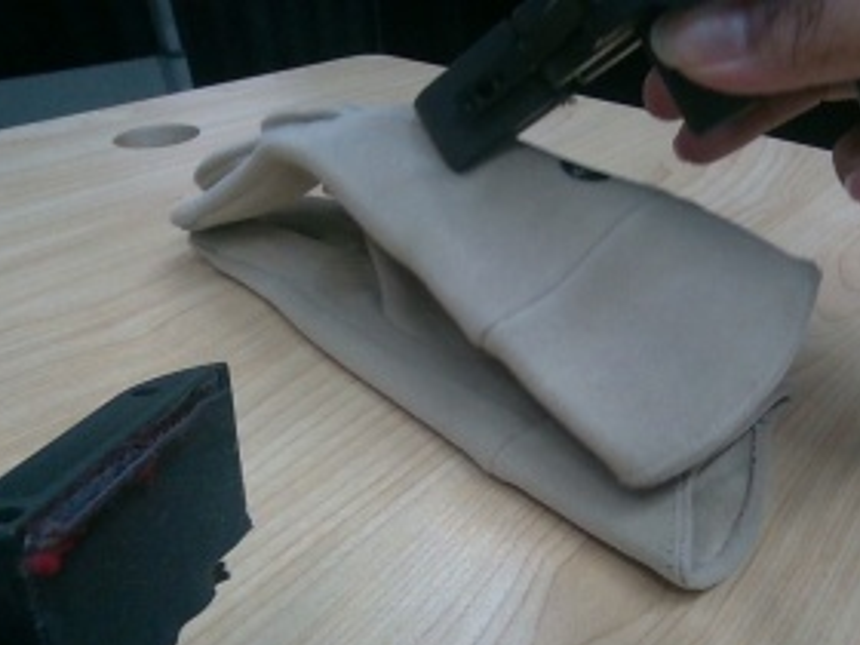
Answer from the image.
Check whether the fabric at (545,302) measures more than 40 millimetres from side to side. yes
Measure the fabric at (545,302) for me, longest side. Give it in mm. No need to be exact. 189 millimetres
